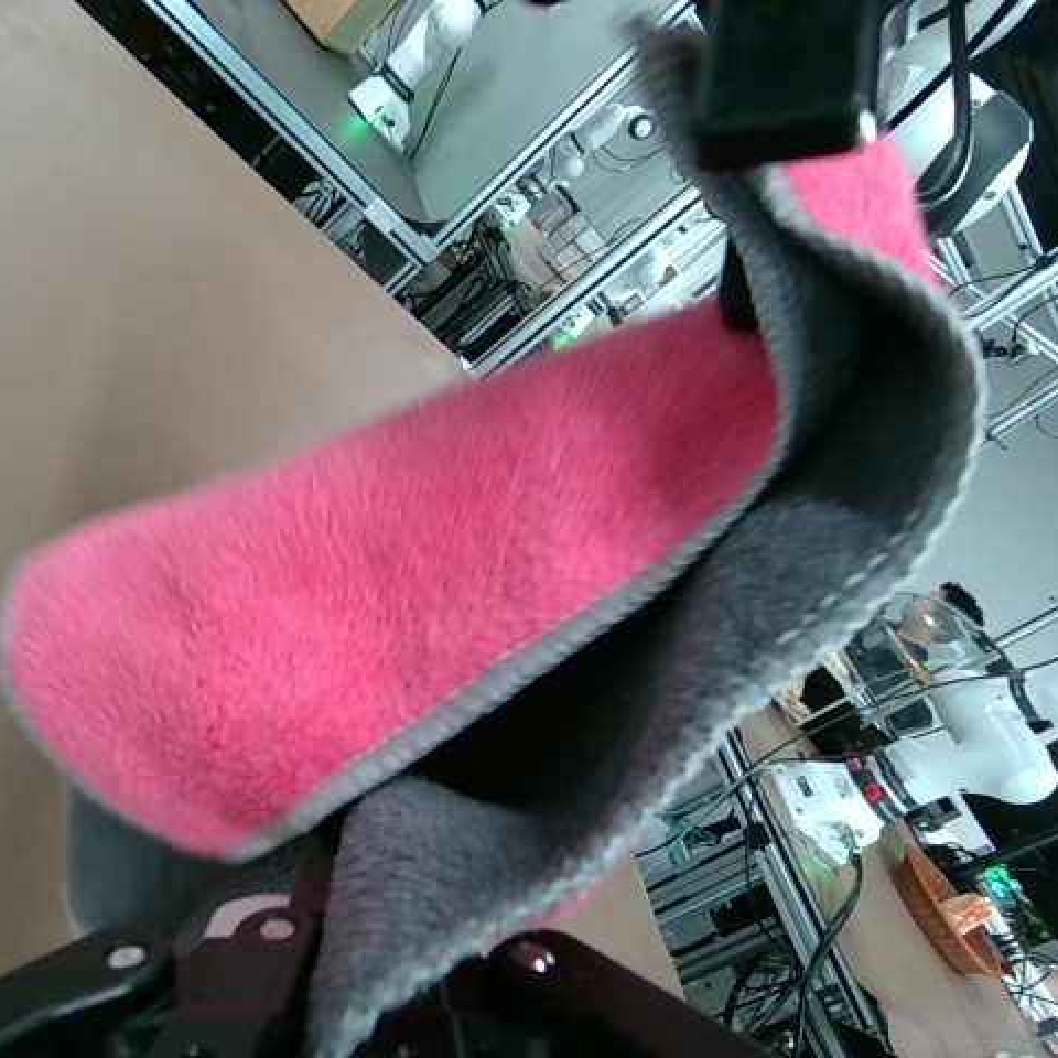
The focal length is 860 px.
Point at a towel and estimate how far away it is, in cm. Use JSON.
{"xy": [477, 622], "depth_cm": 15.4}
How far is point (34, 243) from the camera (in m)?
0.673
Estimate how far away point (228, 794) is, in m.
0.149
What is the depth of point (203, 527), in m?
0.170
